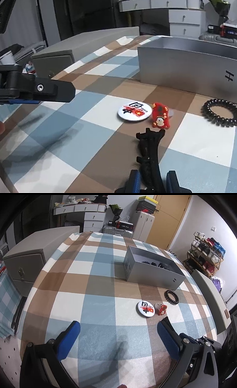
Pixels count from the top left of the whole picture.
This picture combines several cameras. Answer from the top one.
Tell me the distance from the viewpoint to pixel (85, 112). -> 23.1 cm
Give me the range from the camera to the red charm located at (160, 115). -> 16.9 cm
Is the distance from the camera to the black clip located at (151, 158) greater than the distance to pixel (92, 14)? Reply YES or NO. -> NO
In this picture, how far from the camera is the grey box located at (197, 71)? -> 20.2 cm
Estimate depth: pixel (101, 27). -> 209.7 cm
